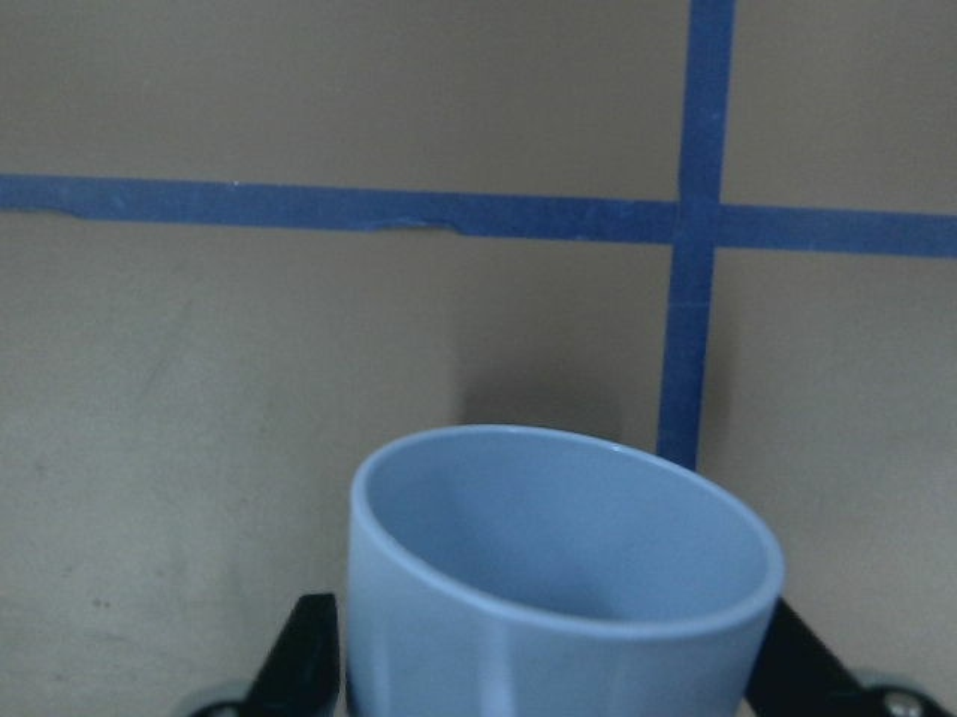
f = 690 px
**Question:** how much do we shift the wrist sideways to center the fingers on the cup
Use cm. Return JSON. Count right as positive.
**Answer:** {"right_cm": 0.2}

**Question:** vertical distance from gripper axis to the cup (end-effector frame) (cm)? Return JSON. Use signs: + is down.
**Answer:** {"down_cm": -0.9}

